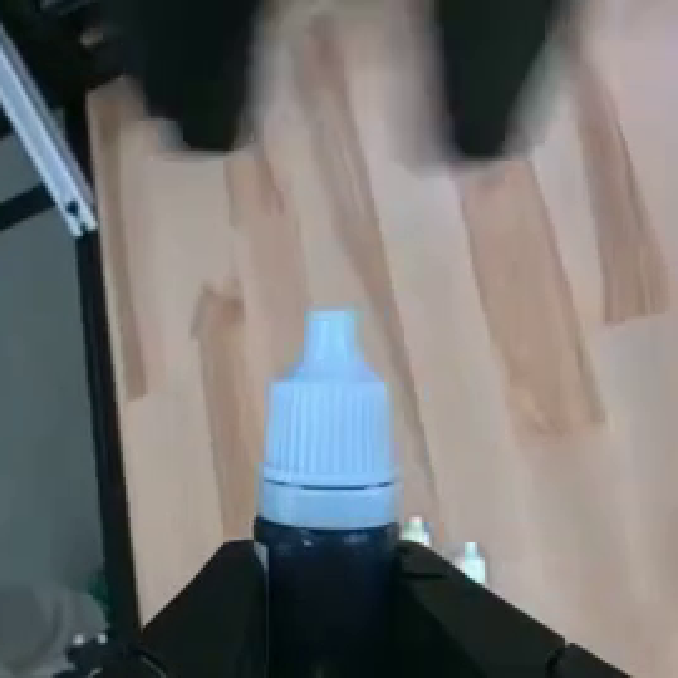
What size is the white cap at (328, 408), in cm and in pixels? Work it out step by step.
Actual size ≈ 2.5 cm
Edges: (328, 312), (328, 528)
Size in pixels = 528 − 312 = 216 px
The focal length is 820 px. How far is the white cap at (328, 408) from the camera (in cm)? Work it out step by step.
Distance = focal length × actual size ÷ size in pixels = 820 × 2.5 ÷ 216 = 9.5 cm
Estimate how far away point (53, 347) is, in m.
1.67
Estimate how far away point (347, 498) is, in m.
0.09
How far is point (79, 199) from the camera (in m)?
0.55
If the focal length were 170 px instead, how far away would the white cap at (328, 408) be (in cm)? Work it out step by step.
Distance = focal length × actual size ÷ size in pixels = 170 × 2.5 ÷ 216 = 2.0 cm
